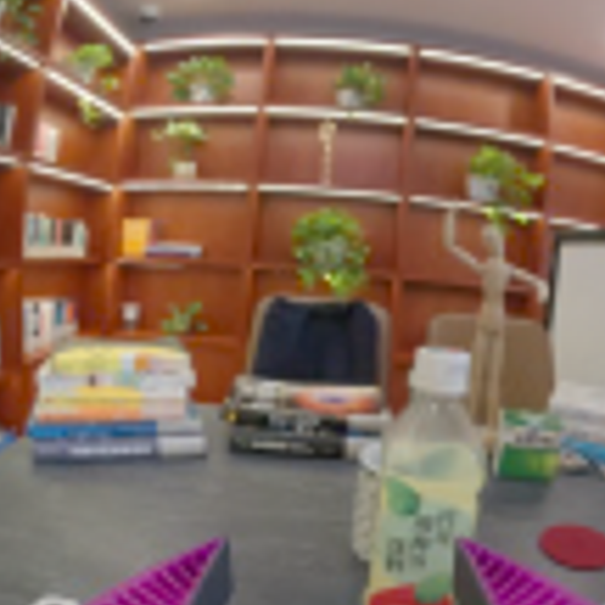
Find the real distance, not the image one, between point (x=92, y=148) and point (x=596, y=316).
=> ~280 centimeters.
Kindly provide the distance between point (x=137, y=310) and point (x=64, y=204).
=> ~81 centimeters.
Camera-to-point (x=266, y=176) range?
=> ~274 centimeters.
